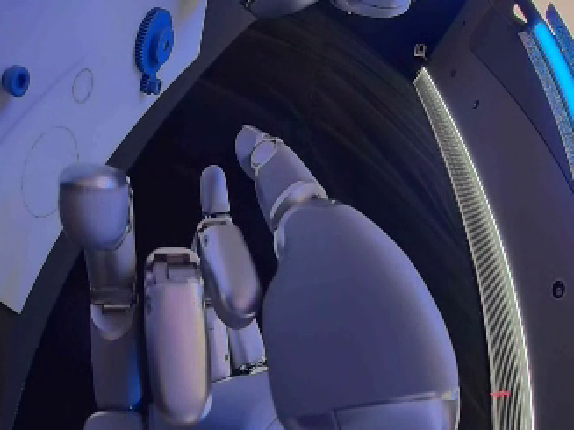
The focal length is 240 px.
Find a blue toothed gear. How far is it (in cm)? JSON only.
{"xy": [153, 43], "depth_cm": 19.5}
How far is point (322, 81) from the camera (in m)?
1.293
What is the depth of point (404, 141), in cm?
144.7
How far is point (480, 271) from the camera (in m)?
1.091
